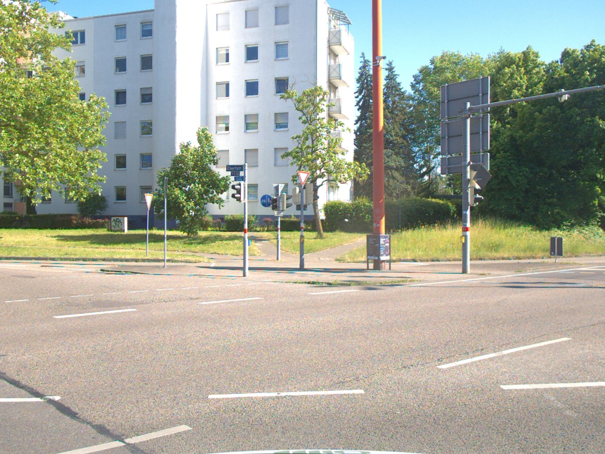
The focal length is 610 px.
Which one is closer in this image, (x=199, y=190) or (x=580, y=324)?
(x=580, y=324)

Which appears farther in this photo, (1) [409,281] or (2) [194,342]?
(1) [409,281]

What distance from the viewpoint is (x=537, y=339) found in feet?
28.3

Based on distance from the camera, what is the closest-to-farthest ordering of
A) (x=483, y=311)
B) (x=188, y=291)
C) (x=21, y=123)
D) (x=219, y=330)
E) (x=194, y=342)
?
1. (x=194, y=342)
2. (x=219, y=330)
3. (x=483, y=311)
4. (x=188, y=291)
5. (x=21, y=123)

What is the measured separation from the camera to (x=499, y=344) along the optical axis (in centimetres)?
817

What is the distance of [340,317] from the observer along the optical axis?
1076 cm

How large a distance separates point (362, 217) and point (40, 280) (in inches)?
1096

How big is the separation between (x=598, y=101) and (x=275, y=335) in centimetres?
3685

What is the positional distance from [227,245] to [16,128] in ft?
43.1

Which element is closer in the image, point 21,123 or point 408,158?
point 21,123

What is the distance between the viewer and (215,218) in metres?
51.8

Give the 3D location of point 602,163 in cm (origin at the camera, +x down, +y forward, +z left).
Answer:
(-391, 3987, -1943)

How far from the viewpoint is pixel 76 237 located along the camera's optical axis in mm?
42333

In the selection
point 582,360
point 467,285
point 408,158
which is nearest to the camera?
point 582,360

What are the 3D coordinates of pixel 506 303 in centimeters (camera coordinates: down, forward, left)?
(151, 1274, -422)

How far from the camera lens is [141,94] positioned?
54.1 metres

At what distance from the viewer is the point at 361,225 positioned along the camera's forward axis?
141 ft

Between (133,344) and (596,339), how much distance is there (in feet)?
21.0

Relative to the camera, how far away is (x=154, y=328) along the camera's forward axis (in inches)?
381

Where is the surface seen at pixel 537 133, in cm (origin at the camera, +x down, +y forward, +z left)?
(-615, 4235, -1615)

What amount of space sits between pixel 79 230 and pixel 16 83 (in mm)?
20530

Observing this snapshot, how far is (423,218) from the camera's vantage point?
158ft

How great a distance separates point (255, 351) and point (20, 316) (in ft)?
18.9
